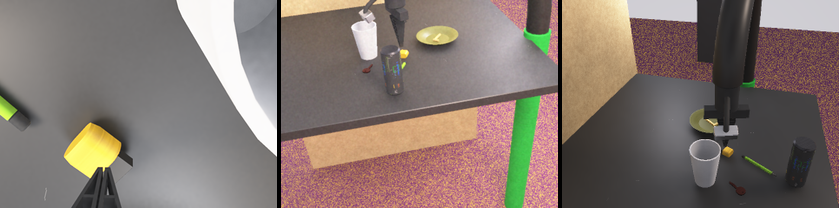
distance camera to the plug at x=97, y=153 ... 14.8cm
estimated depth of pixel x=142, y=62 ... 14.8cm
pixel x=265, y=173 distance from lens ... 17.9cm
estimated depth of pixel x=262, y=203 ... 18.9cm
